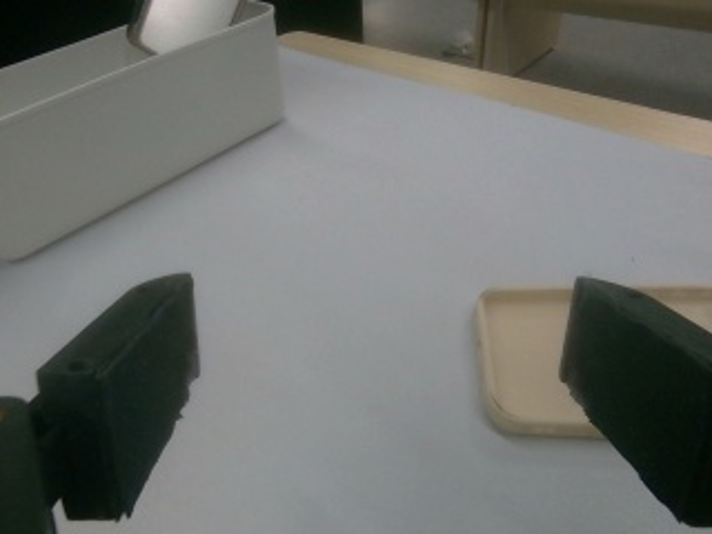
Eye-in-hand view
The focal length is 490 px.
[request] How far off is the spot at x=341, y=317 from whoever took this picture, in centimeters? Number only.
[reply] 27.1
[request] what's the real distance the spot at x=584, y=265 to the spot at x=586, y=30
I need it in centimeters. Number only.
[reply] 247.7
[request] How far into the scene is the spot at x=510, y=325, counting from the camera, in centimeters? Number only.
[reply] 25.6
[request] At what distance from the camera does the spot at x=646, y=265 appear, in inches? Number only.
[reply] 11.0
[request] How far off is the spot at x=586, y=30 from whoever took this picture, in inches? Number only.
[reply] 90.1
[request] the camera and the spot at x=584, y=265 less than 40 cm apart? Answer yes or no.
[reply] Yes
